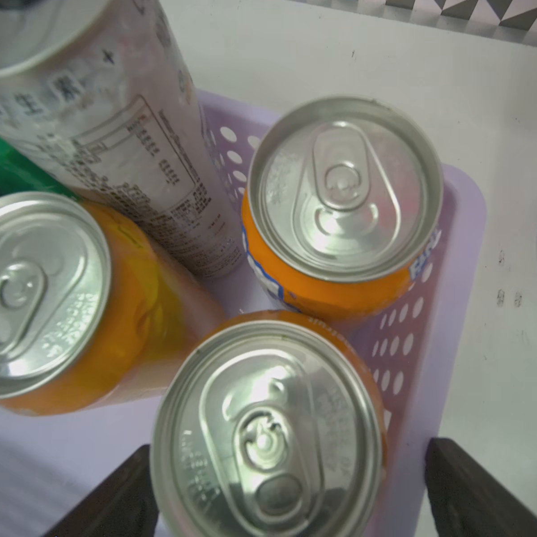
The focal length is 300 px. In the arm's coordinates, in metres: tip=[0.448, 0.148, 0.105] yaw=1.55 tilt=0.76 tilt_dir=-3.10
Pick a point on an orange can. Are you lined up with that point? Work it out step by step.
Orange can: pixel (269, 419)
Going straight down, the gripper lands at: (289, 454)
Error right in the picture ~ -0.005 m
Error up in the picture ~ 0.012 m
Picture right, in the arm's axes = (cos(yaw), sin(yaw)) = (cos(1.55), sin(1.55)) = (0.021, 1.000)
Picture up, in the arm's axes = (-sin(yaw), cos(yaw)) = (-1.000, 0.021)
Move = error right * picture right + error up * picture up = -0.005 * (0.021, 1.000) + 0.012 * (-1.000, 0.021) = (-0.012, -0.005) m
Target = tip + move = (0.448, 0.148) + (-0.012, -0.005) = (0.436, 0.143) m
Distance to move = sqrt((-0.012)**2 + (-0.005)**2) = 0.013 m
Lined up (within 0.02 m)? 0.013 < 0.02, so yes
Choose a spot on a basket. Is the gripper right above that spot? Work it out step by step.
Basket: pixel (459, 222)
Going straight down, the gripper lands at: (289, 454)
Error right in the picture ~ 0.070 m
Error up in the picture ~ 0.079 m
Picture right, in the arm's axes = (cos(yaw), sin(yaw)) = (cos(1.55), sin(1.55)) = (0.021, 1.000)
Picture up, in the arm's axes = (-sin(yaw), cos(yaw)) = (-1.000, 0.021)
Move = error right * picture right + error up * picture up = 0.070 * (0.021, 1.000) + 0.079 * (-1.000, 0.021) = (-0.078, 0.072) m
Target = tip + move = (0.448, 0.148) + (-0.078, 0.072) = (0.370, 0.220) m
Distance to move = sqrt((-0.078)**2 + 0.072**2) = 0.106 m
Lined up (within 0.02 m)? 0.106 >= 0.02, so no
